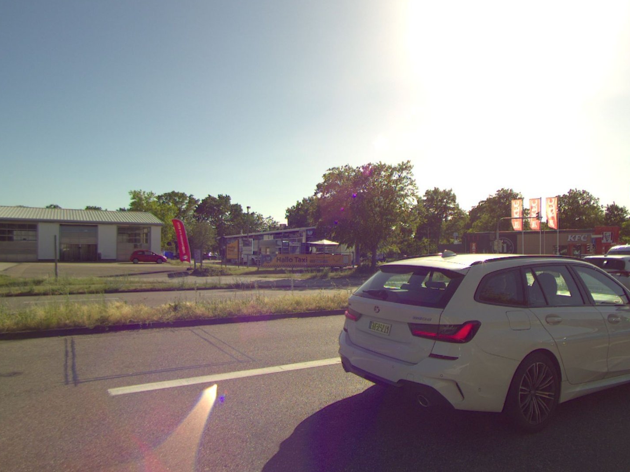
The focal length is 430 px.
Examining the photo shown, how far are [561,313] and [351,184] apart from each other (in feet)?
89.9

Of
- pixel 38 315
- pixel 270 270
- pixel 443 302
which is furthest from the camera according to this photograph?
pixel 270 270

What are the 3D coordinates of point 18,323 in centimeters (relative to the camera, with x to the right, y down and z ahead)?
(-496, 142, 721)

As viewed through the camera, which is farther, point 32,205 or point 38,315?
point 32,205

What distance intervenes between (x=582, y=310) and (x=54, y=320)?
7791mm

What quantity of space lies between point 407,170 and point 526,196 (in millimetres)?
31620

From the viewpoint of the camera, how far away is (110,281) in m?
19.5

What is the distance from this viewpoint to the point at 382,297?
3852 millimetres

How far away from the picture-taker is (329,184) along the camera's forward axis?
103 ft

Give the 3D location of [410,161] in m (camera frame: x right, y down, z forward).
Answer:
(7.39, -5.51, 33.54)

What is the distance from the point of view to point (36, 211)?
50671 millimetres

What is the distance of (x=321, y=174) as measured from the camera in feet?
116

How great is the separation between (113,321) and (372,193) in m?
24.4

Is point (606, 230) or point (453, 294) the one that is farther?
point (606, 230)

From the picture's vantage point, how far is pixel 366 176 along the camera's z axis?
3234cm

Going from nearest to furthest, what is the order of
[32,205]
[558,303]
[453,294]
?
[453,294], [558,303], [32,205]

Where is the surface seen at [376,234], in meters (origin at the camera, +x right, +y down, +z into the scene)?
(4.60, -0.10, 32.51)

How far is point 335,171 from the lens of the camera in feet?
107

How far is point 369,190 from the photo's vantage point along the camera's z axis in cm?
3205

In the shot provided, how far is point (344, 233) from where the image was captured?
32500 mm

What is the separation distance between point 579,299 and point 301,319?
560cm

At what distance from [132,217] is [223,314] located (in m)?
50.5

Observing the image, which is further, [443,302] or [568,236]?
[568,236]
